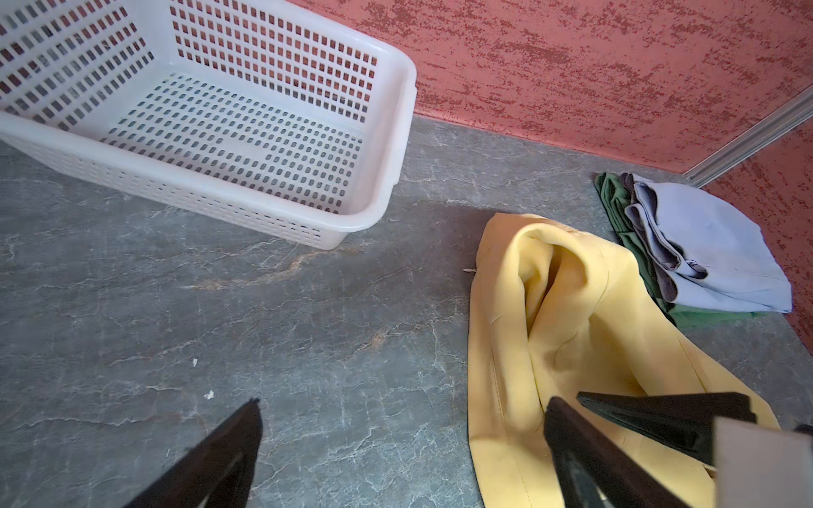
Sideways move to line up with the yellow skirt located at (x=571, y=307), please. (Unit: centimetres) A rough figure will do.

Probably 14cm right.

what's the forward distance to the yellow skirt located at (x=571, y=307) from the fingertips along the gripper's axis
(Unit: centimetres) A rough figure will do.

The yellow skirt located at (x=571, y=307) is 13cm ahead.

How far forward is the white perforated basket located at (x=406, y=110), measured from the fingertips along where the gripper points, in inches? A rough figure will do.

11in or so.

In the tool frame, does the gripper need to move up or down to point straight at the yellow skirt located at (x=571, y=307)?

You'd move down.

